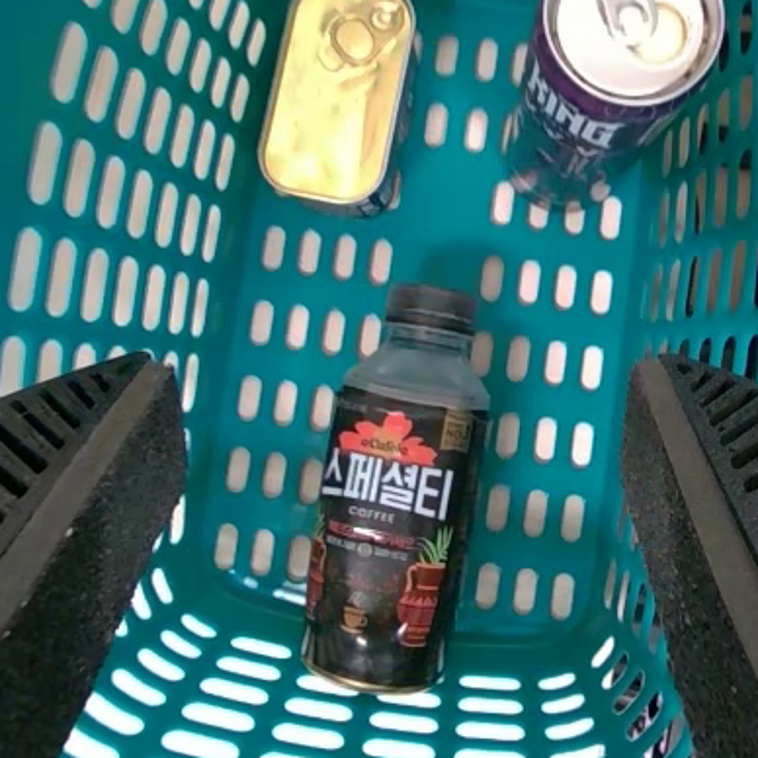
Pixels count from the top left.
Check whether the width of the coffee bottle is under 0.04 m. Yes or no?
No.

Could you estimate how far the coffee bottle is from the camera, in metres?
That's 0.299 m.

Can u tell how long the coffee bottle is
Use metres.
It's about 0.162 m long.

